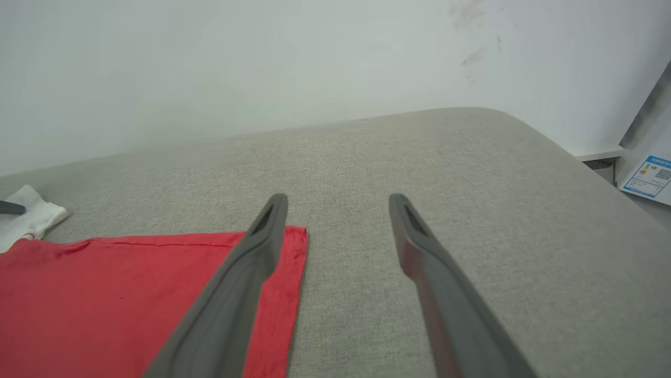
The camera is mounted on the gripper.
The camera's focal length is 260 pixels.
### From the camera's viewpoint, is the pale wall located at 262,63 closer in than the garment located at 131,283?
No.

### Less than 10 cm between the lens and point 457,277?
Yes.

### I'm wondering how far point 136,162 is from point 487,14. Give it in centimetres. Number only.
66.5

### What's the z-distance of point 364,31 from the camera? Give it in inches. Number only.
19.1

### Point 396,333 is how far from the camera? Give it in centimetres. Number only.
16.2

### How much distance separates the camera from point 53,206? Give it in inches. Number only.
11.7

